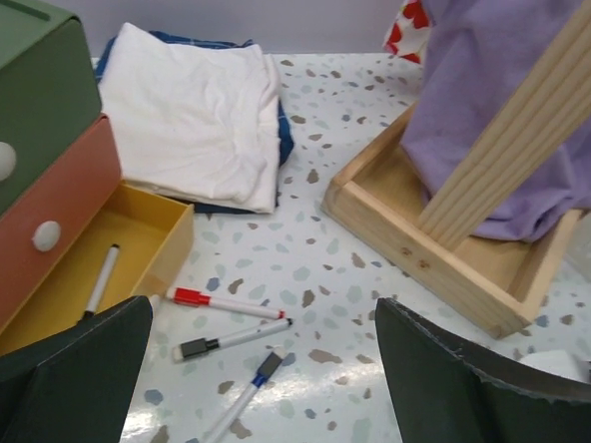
> Going by the photo, to move the red-capped marker seen at column 190, row 297 to where the salmon drawer seen at column 5, row 265 is, would you go right or left?
left
> Seen from the wrist camera, is moving the salmon drawer seen at column 5, row 265 toward the blue-capped marker seen at column 274, row 360 a move to the right or to the left?
right
> In the image, should the blue-capped marker seen at column 274, row 360 move up or down to reach the salmon drawer seen at column 5, row 265?
up
